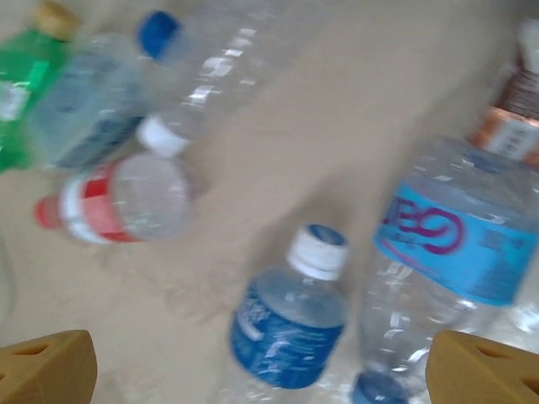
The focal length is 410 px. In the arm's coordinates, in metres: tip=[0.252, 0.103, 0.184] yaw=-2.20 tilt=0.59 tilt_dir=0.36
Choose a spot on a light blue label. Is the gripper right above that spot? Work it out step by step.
Light blue label: pixel (477, 256)
Going straight down, the gripper lands at: (392, 232)
Gap right in the image ≈ 0.040 m
Gap up in the image ≈ -0.006 m
Image right, in the arm's axes = (cos(yaw), sin(yaw)) = (cos(-2.20), sin(-2.20)) = (-0.589, -0.808)
Image up, in the arm's axes = (-sin(yaw), cos(yaw)) = (0.808, -0.589)
Move = gap right × image right + gap up × image up = 0.040 × (-0.589, -0.808) + (-0.006) × (0.808, -0.589) = (-0.028, -0.029) m
New position = tip + move = (0.252, 0.103) + (-0.028, -0.029) = (0.224, 0.074) m
Distance to move = √((-0.028)² + (-0.029)²) = 0.040 m
Lined up (within 0.02 m)? 0.040 ≥ 0.02, so no
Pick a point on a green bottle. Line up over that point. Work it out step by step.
Green bottle: pixel (26, 63)
Going straight down, the gripper lands at: (392, 232)
Gap right in the image ≈ -0.281 m
Gap up in the image ≈ 0.106 m
Image right, in the arm's axes = (cos(yaw), sin(yaw)) = (cos(-2.20), sin(-2.20)) = (-0.589, -0.808)
Image up, in the arm's axes = (-sin(yaw), cos(yaw)) = (0.808, -0.589)
Move = gap right × image right + gap up × image up = -0.281 × (-0.589, -0.808) + 0.106 × (0.808, -0.589) = (0.251, 0.165) m
New position = tip + move = (0.252, 0.103) + (0.251, 0.165) = (0.503, 0.268) m
Distance to move = √(0.251² + 0.165²) = 0.300 m
Lined up already (within 0.02 m)? 0.300 ≥ 0.02, so no
